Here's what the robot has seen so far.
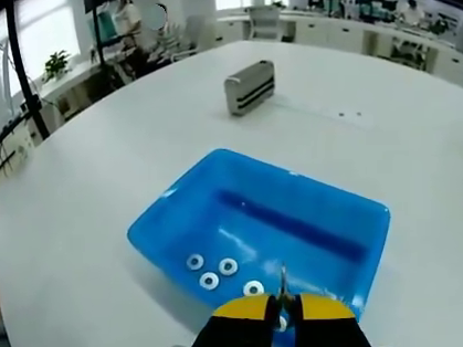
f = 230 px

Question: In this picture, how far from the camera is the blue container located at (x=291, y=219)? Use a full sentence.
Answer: In camera coordinates, the blue container located at (x=291, y=219) has a depth of 20.6 cm.

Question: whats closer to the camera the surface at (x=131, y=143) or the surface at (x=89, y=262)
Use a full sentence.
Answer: Between the surface at (x=131, y=143) and the surface at (x=89, y=262), the lens is nearest to the surface at (x=89, y=262).

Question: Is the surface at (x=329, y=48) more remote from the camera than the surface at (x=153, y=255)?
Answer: Yes.

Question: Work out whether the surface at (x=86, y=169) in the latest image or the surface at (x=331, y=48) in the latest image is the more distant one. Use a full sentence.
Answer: From the camera's viewpoint, the farther of the surface at (x=86, y=169) in the latest image and the surface at (x=331, y=48) in the latest image is the surface at (x=331, y=48) in the latest image.

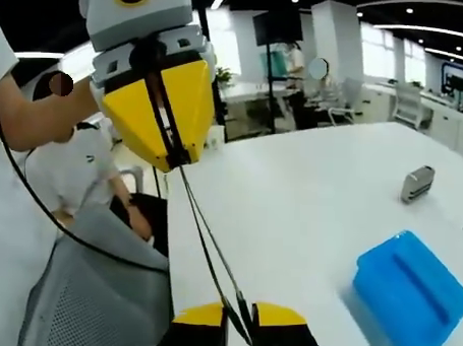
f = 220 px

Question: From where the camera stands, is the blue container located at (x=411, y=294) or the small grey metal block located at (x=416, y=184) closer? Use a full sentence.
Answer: From the camera's viewpoint, the closer of the blue container located at (x=411, y=294) and the small grey metal block located at (x=416, y=184) is the blue container.

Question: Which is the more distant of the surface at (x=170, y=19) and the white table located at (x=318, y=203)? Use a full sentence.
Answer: Of the two, the surface at (x=170, y=19) and the white table located at (x=318, y=203), the farther is the white table located at (x=318, y=203).

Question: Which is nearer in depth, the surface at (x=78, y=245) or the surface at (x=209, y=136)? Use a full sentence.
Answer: Looking at the surface at (x=78, y=245) and the surface at (x=209, y=136), the camera sits closer to the surface at (x=78, y=245).

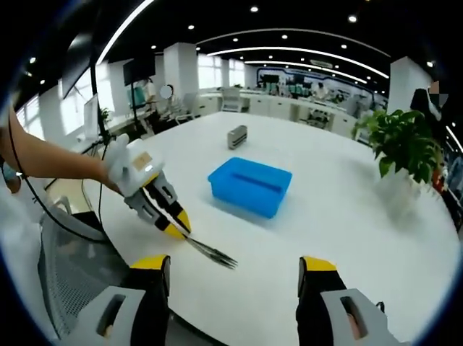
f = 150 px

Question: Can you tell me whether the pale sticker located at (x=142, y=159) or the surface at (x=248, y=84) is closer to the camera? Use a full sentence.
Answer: From the camera's viewpoint, the closer of the pale sticker located at (x=142, y=159) and the surface at (x=248, y=84) is the pale sticker located at (x=142, y=159).

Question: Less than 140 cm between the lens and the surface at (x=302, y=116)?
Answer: No.

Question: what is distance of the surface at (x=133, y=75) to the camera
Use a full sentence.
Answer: In this image, the depth of the surface at (x=133, y=75) is roughly 116.0 cm.

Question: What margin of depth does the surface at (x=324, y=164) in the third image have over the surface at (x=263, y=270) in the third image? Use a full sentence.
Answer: The additional distance from the camera to the surface at (x=324, y=164) in the third image, beyond the surface at (x=263, y=270) in the third image, is 27.2 cm.

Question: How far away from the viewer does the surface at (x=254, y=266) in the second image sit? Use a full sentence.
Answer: The distance from the camera to the surface at (x=254, y=266) in the second image is 30.0 cm.

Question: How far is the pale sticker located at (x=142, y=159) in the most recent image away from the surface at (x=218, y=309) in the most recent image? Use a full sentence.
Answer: The surface at (x=218, y=309) in the most recent image lies at a distance from the pale sticker located at (x=142, y=159) in the most recent image of about 24.0 cm.

